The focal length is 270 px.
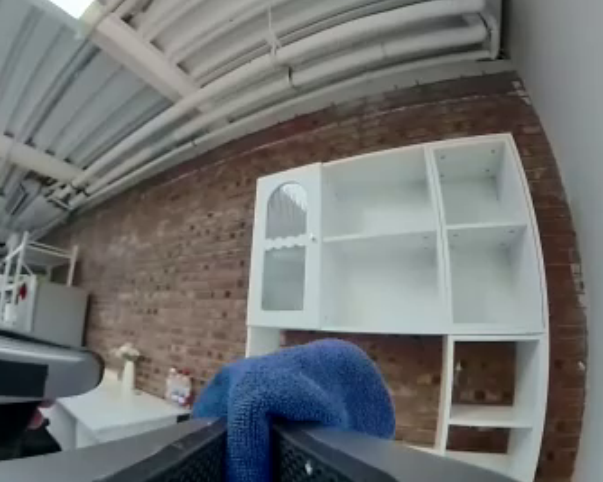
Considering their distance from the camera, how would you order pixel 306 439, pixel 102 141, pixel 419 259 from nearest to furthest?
1. pixel 306 439
2. pixel 419 259
3. pixel 102 141

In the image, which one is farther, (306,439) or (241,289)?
(241,289)

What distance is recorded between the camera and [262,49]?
1.522 metres

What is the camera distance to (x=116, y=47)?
3.911 ft

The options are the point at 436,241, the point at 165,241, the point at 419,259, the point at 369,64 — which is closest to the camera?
the point at 436,241

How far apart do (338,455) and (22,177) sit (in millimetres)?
4340

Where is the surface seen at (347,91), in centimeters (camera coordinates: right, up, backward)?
(27.2, 83.3, -148.3)

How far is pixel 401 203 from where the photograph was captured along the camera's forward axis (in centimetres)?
113.6

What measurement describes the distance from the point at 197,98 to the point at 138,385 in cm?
193.1

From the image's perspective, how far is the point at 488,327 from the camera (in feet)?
2.249

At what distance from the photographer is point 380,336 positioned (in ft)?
3.531

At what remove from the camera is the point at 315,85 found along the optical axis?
1.436 metres

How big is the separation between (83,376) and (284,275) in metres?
0.879

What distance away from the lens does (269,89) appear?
141.5 centimetres

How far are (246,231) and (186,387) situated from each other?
954mm

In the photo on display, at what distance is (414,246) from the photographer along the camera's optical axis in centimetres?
98.2

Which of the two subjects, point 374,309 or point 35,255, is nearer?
point 374,309

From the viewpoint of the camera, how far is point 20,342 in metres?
0.087

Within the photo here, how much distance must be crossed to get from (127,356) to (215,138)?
1659 mm

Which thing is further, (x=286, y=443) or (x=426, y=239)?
(x=426, y=239)

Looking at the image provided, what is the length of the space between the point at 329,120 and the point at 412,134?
0.473 metres

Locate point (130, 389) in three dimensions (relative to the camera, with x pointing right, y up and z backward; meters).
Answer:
(-1.142, -0.995, -1.442)

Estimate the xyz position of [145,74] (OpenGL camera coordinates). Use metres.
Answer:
(-0.900, 1.061, -1.409)
